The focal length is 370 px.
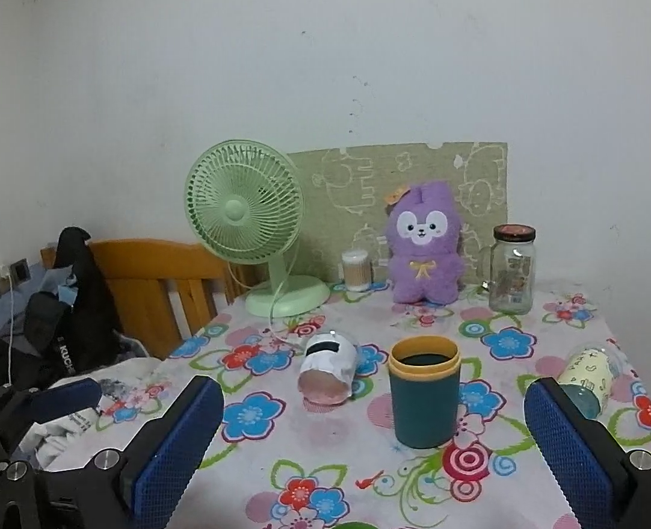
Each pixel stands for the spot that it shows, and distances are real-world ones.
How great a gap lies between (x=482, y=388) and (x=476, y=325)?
16.7cm

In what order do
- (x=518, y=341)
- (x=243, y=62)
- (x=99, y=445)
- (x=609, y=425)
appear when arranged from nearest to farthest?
(x=609, y=425) < (x=99, y=445) < (x=518, y=341) < (x=243, y=62)

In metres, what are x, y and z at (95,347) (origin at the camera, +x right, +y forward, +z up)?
(-0.685, 0.919, -0.233)

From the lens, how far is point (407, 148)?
680 mm

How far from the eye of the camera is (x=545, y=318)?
0.531 m

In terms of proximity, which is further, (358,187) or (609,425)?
(358,187)

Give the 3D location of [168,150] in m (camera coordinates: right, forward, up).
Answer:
(-0.404, 0.848, 0.287)

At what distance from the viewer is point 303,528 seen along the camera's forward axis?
10.30 inches

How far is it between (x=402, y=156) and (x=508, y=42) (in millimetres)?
318

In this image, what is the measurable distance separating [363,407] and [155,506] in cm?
37.6

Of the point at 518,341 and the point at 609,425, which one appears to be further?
the point at 518,341

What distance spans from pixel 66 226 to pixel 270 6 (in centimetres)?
100.3

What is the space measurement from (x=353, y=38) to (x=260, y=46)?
207 mm

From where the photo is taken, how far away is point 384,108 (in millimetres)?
668

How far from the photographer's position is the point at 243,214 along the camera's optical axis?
1.929 ft

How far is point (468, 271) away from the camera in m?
0.705

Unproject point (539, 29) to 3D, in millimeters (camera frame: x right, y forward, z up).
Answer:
(388, 513, 458)

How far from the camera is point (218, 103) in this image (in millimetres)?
769

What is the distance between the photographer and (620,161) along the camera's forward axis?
0.534 meters

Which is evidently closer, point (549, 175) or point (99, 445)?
point (99, 445)

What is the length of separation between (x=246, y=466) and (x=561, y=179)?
703 millimetres

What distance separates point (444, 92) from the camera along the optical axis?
24.43 inches

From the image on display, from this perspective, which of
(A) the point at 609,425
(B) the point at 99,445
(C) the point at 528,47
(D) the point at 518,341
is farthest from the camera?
(C) the point at 528,47
